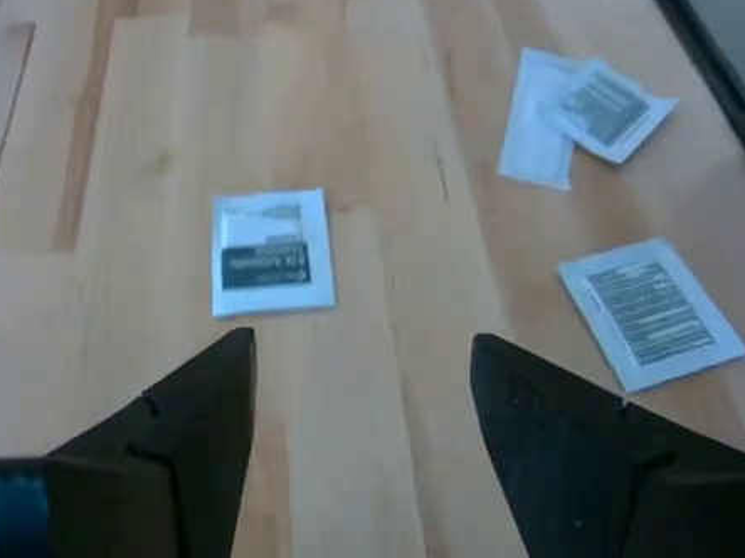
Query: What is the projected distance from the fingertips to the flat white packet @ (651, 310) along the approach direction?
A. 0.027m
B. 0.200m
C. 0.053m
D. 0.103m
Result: D.
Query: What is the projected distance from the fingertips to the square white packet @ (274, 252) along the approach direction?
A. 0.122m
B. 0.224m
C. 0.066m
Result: A.
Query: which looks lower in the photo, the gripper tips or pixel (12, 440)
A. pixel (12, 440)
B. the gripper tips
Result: A.
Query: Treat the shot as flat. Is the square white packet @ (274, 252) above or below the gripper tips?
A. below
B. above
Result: B.
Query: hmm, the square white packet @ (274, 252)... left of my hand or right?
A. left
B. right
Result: A.
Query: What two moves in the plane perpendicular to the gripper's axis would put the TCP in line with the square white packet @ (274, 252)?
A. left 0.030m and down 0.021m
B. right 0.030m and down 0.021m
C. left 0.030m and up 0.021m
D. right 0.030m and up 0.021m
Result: A.
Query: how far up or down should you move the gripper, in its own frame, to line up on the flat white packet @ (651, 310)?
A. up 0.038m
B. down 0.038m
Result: B.
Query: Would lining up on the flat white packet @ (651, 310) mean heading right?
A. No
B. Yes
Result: B.
